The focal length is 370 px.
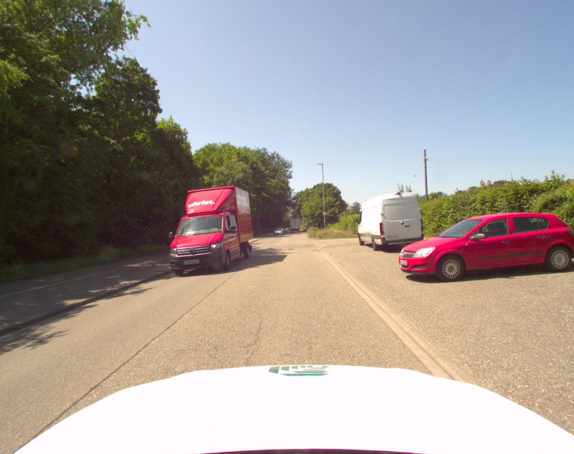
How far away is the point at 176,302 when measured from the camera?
7.79m

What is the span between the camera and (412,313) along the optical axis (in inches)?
234

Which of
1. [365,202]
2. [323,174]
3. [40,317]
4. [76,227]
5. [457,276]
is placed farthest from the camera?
[323,174]

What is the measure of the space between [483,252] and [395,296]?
9.09 feet

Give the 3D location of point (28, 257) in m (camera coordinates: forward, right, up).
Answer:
(18.37, -12.76, -1.50)

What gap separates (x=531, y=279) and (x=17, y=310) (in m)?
10.9

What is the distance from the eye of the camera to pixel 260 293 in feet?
27.2

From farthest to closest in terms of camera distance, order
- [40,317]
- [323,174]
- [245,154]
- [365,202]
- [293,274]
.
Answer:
[245,154] > [323,174] > [365,202] > [293,274] > [40,317]

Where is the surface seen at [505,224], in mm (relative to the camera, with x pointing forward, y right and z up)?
(8670, 5245, 72)

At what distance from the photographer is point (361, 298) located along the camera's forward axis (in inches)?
295

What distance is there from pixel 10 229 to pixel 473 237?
16166 millimetres

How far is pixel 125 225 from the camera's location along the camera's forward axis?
976 inches

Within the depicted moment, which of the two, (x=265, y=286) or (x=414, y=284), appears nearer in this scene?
(x=414, y=284)

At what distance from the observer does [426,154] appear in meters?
36.0

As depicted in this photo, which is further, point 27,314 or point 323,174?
point 323,174

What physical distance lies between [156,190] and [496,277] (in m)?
20.8

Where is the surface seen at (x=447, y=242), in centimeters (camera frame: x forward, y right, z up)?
(857, 379, -36)

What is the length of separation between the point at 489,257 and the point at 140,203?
20348 millimetres

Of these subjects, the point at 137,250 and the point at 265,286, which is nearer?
the point at 265,286

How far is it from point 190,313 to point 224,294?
1.56 metres

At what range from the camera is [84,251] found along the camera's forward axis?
19073mm

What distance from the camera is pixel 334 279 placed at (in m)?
10.1

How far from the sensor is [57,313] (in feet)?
26.0
